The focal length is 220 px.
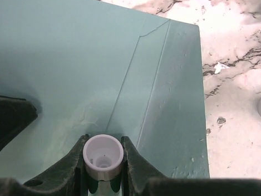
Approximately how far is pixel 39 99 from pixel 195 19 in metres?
0.115

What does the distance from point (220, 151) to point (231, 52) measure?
2.80 inches

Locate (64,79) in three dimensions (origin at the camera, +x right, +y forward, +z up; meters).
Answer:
(-0.043, 0.143, 0.012)

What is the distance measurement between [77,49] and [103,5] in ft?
0.105

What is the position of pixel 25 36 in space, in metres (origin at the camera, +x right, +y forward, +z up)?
(-0.066, 0.136, 0.039)

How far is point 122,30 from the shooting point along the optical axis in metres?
0.143

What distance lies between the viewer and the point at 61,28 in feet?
0.454

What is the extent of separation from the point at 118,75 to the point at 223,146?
9.3 cm

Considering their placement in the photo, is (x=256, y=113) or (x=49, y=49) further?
(x=256, y=113)

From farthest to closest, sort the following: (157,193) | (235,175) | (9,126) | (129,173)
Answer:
(235,175) → (9,126) → (129,173) → (157,193)

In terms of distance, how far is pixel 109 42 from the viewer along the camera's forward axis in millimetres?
143

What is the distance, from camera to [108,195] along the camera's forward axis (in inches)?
4.50

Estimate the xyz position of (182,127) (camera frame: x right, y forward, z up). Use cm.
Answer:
(3.7, 15.7, -2.1)

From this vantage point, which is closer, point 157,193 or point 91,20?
point 157,193

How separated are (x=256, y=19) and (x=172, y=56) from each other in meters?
0.061

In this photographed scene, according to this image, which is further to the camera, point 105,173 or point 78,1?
point 78,1

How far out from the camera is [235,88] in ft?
0.516

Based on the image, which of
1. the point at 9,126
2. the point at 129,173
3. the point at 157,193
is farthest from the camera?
the point at 9,126

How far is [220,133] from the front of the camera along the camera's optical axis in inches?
6.35

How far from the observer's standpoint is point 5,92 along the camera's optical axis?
0.456ft

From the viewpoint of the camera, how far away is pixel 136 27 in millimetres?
144

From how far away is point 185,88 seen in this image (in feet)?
0.503

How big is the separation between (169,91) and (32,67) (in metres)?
0.093
